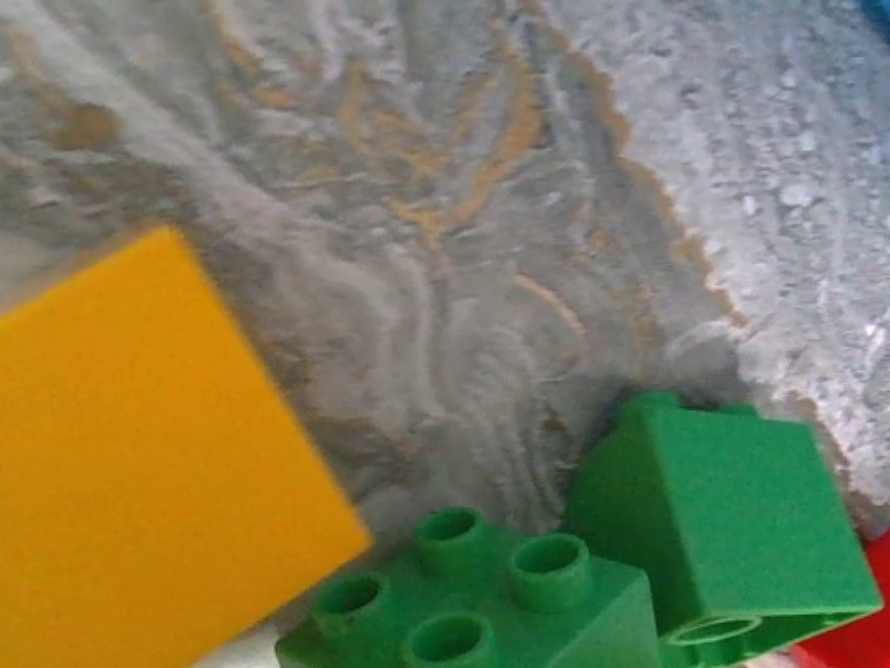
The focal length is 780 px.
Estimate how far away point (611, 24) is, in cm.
9.8
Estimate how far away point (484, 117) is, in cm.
9.5
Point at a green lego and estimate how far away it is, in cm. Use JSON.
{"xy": [720, 500], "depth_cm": 10.0}
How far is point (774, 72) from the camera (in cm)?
10.9
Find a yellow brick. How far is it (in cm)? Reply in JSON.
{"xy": [82, 492], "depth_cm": 5.8}
